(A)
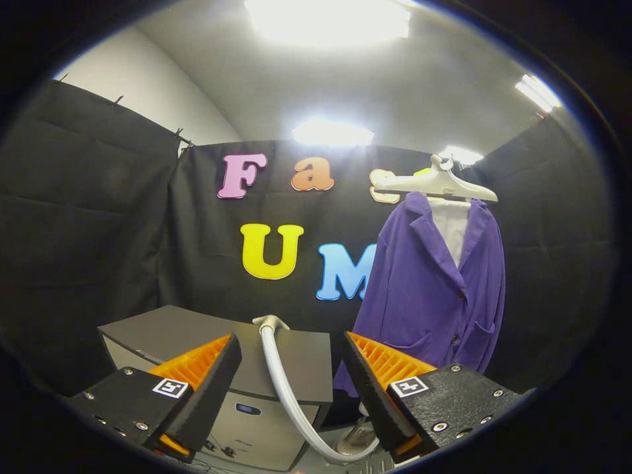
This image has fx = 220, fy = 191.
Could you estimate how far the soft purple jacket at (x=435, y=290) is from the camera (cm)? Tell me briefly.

I'd say 42.7 cm.

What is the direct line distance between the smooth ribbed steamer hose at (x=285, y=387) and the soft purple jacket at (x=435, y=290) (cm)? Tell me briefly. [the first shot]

approx 38.6 cm

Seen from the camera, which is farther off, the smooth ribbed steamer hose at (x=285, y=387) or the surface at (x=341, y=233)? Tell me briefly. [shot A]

The surface at (x=341, y=233) lies farther out.

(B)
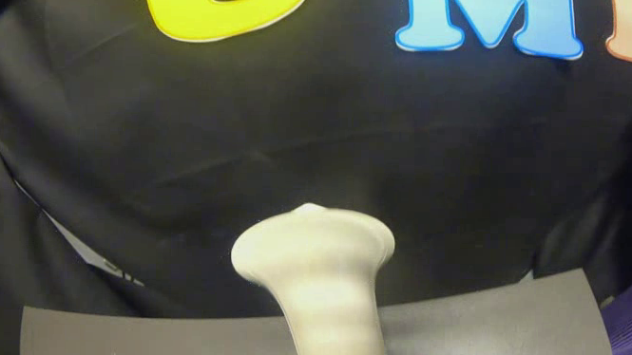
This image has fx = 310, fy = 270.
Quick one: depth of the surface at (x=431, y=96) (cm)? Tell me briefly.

About 52.5 cm.

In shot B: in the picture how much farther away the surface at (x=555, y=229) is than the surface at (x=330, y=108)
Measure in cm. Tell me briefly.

Around 12.9 cm deeper.

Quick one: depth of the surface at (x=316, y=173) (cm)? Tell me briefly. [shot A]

Looks like 112.4 cm.

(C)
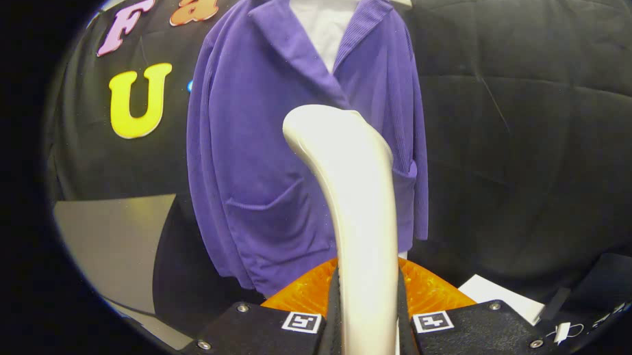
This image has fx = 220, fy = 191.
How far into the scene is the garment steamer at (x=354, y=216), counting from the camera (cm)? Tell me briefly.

Roughly 12.0 cm from the viewpoint.

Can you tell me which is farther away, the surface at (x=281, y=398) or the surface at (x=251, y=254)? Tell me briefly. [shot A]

It would be the surface at (x=251, y=254).

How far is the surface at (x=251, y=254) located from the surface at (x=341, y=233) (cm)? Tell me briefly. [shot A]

Around 45.2 cm, point to point.

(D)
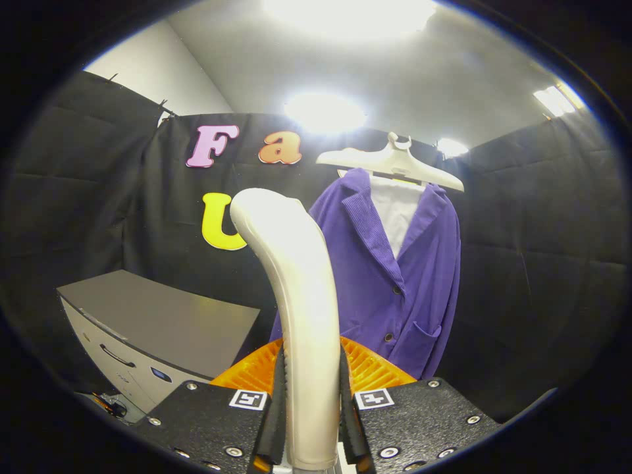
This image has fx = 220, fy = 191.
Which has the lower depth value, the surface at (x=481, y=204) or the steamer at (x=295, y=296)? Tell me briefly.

That's the steamer at (x=295, y=296).

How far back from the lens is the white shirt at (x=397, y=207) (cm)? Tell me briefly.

The camera is 45.0 cm from the white shirt at (x=397, y=207).

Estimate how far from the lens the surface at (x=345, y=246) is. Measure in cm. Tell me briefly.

Roughly 43.4 cm from the viewpoint.

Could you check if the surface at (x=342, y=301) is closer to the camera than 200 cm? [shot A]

Yes.

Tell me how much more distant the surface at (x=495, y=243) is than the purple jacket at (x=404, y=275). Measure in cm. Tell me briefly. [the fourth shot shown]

24.4 cm, approximately.

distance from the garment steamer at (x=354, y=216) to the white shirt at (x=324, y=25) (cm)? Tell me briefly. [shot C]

Straight line: 33.5 cm.

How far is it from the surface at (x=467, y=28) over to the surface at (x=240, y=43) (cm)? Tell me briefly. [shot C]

About 79.8 cm, straight-line.

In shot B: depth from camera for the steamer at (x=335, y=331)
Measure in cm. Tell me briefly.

Maybe 11.4 cm.

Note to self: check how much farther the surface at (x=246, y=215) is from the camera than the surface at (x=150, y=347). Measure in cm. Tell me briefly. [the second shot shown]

Just about 51.9 cm.

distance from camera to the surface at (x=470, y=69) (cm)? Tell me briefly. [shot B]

It's roughly 47.8 cm from the lens.

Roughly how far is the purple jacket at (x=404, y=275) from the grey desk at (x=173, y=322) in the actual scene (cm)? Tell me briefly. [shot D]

Roughly 51.3 cm.

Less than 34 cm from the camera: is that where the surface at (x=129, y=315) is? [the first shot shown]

No.

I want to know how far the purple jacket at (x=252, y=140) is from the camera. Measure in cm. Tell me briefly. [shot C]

29.9 cm.

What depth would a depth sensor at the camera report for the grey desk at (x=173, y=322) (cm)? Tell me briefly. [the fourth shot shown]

Looks like 35.8 cm.

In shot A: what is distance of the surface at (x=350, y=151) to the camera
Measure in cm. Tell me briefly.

Roughly 116.7 cm.

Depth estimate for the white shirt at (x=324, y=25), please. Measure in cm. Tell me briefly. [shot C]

It's roughly 27.5 cm from the lens.

